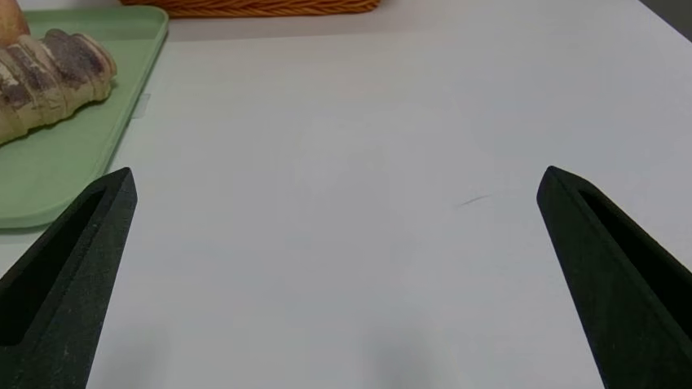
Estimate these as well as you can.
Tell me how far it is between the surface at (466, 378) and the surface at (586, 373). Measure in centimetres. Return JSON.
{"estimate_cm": 4.5}
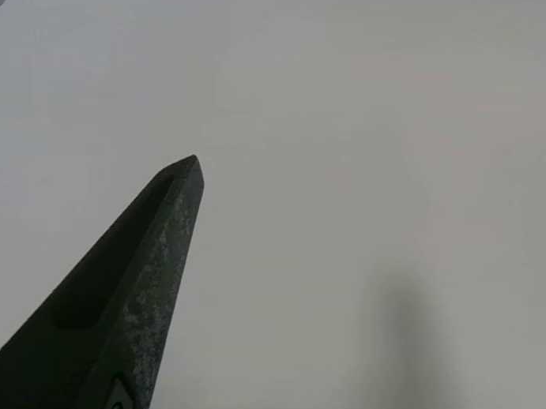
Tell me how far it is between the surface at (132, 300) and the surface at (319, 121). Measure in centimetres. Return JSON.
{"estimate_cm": 18.9}
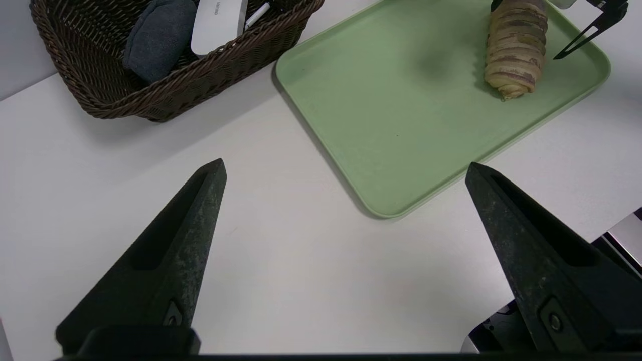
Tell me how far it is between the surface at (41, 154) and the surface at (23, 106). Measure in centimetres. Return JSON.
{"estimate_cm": 8.6}
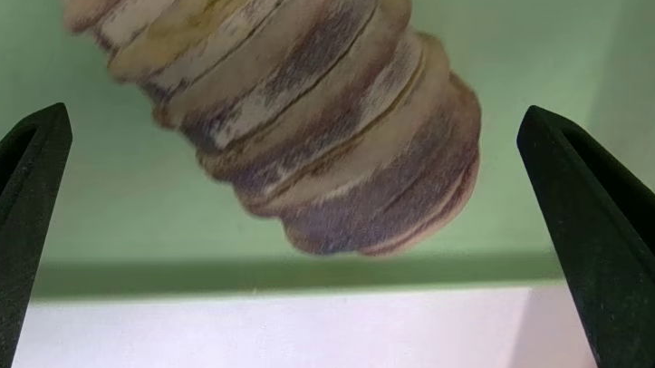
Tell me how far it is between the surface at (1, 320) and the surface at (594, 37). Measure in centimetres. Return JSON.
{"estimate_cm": 18.9}
